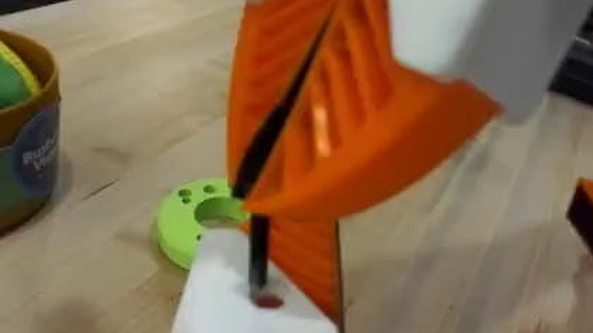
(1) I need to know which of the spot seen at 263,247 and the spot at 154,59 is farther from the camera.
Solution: spot at 154,59
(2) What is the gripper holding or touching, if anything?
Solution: A thin black rod
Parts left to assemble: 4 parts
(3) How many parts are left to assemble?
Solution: 4 parts
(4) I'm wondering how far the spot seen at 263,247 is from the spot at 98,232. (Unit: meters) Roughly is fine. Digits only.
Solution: 0.29
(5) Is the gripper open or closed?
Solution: The gripper looks mostly closed.
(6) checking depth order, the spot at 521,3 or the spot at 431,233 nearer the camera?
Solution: spot at 521,3
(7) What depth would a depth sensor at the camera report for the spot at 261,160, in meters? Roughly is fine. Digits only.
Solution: 0.14
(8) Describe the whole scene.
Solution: Orange ribbed gripper fingers are above a light wooden surface, with a thin black rod between them pointing at a reddish spot on a white piece. A bright green round part with holes lies behind the white piece. At the left is a tan and blue container with something green and yellow in it.
